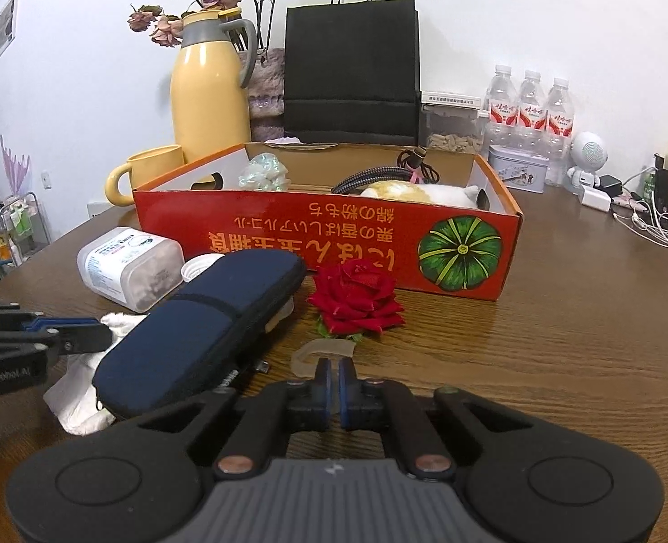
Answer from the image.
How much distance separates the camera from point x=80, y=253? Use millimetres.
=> approx. 227 mm
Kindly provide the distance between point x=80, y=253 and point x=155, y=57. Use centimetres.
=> approx. 80.6 cm
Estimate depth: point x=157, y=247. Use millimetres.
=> approx. 230 mm
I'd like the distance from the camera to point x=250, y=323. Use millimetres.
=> approx. 161 mm
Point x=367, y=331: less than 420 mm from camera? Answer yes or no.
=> yes
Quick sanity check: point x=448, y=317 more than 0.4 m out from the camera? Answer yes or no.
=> no
